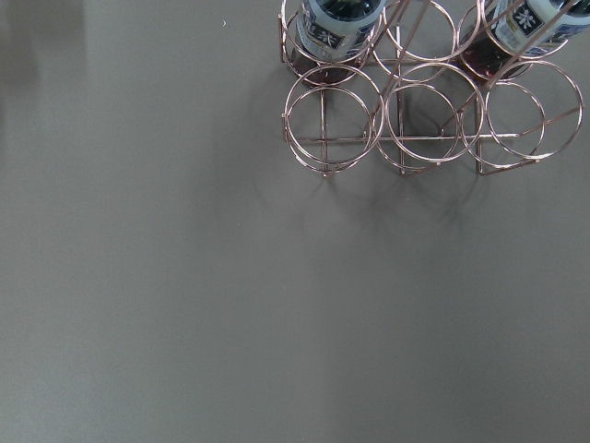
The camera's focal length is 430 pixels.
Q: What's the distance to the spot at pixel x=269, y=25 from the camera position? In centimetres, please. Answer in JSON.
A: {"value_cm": 48.3}
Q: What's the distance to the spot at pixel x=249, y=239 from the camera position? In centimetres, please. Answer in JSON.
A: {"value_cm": 48.0}
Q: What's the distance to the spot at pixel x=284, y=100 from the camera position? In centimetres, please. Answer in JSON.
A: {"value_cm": 48.3}
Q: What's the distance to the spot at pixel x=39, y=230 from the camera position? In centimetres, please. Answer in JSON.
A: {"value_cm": 47.6}
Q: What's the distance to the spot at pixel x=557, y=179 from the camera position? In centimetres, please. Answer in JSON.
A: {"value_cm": 48.8}
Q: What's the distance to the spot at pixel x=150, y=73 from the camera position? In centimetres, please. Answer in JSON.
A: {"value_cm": 48.1}
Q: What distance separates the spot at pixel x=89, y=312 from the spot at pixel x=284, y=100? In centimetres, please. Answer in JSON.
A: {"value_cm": 32.1}
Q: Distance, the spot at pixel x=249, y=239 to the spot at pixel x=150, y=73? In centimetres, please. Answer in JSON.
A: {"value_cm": 21.6}
